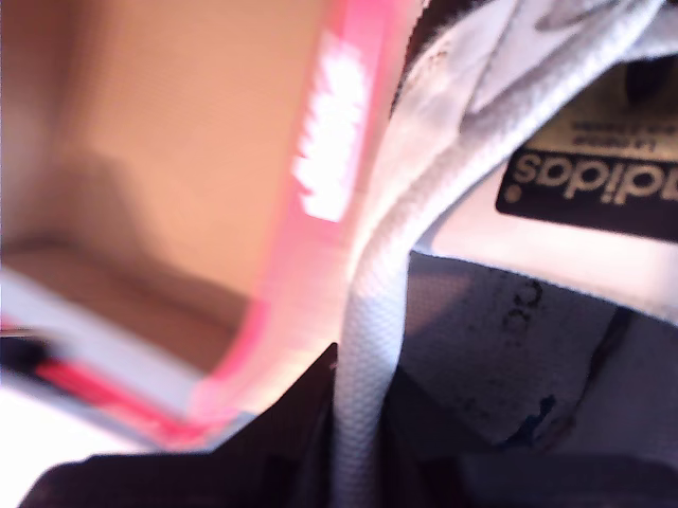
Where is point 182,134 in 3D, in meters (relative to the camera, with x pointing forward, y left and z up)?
(0.321, 0.108, 0.079)

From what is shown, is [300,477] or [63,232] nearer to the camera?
[300,477]

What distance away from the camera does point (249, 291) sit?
1.085ft

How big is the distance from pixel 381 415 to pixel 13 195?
13.33 inches

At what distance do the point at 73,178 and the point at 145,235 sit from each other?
68 millimetres

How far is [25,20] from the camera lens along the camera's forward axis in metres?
0.303

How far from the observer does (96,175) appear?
343mm

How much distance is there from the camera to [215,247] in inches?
13.01

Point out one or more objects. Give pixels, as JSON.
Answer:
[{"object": "white lace", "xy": [366, 350]}]

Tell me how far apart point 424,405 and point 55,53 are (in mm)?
351

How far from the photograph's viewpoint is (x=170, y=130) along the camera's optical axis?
32.2 cm

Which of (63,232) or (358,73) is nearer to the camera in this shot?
(358,73)

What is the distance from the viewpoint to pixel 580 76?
0.222 feet

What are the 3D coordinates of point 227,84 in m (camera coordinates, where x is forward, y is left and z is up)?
(0.305, 0.074, 0.107)

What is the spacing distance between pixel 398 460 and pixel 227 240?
26.2cm

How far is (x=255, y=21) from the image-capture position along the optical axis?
29.2 centimetres

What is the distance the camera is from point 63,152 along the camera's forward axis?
34.5cm
